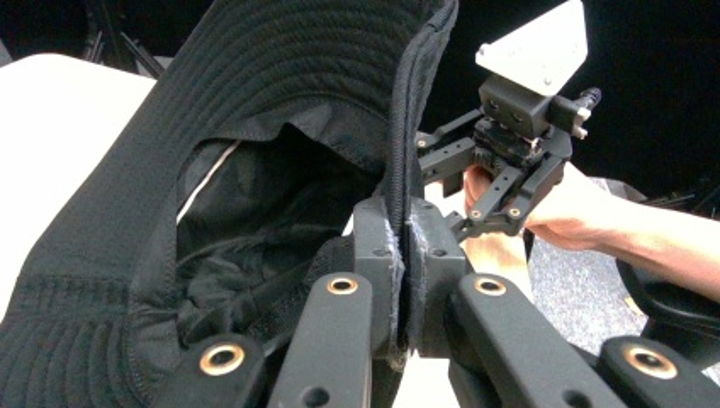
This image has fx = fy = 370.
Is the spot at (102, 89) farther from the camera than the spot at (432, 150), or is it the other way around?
spot at (102, 89)
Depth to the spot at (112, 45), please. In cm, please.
122.3
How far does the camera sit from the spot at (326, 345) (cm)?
5.6
